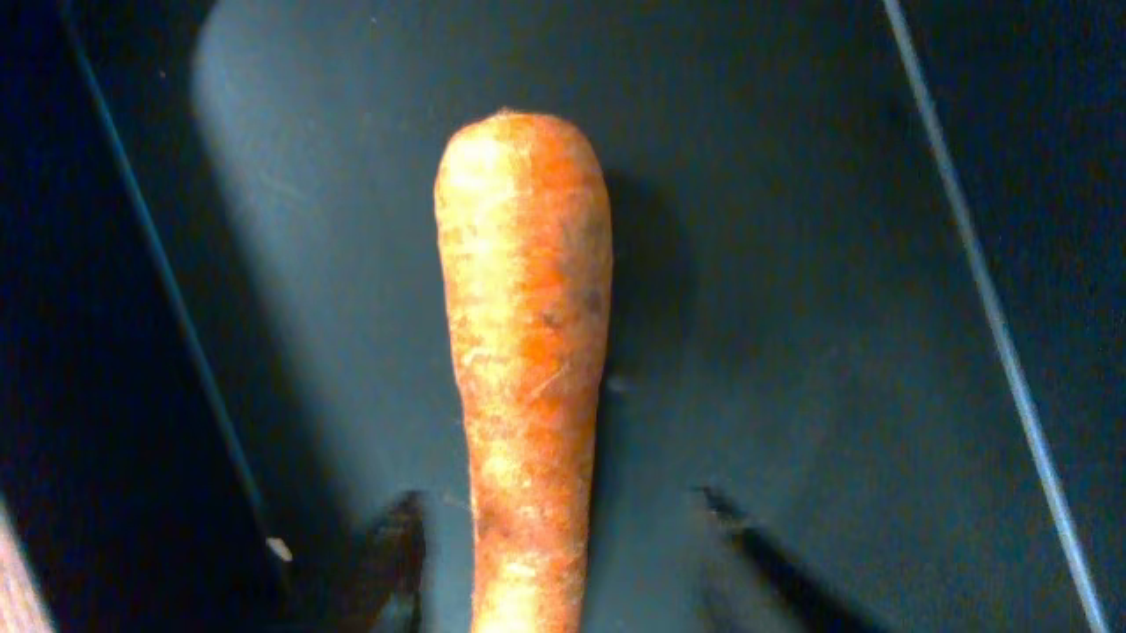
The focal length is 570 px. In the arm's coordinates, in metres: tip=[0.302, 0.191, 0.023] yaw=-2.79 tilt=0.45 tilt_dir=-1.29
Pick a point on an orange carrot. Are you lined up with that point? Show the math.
Orange carrot: at (521, 201)
Spot straight below the gripper: (557, 497)
Gap right in the picture ≈ -0.007 m
Gap up in the picture ≈ 0.053 m
Picture right, in the arm's axes = (cos(yaw), sin(yaw)) = (cos(-2.79), sin(-2.79)) = (-0.939, -0.344)
Picture up, in the arm's axes = (-sin(yaw), cos(yaw)) = (0.344, -0.939)
Move = gap right × picture right + gap up × picture up = -0.007 × (-0.939, -0.344) + 0.053 × (0.344, -0.939) = (0.025, -0.047) m
New position = tip + move = (0.302, 0.191) + (0.025, -0.047) = (0.327, 0.144) m
Length of the move = √(0.025² + (-0.047)²) = 0.053 m
Lined up (within 0.02 m)? 0.053 ≥ 0.02, so no
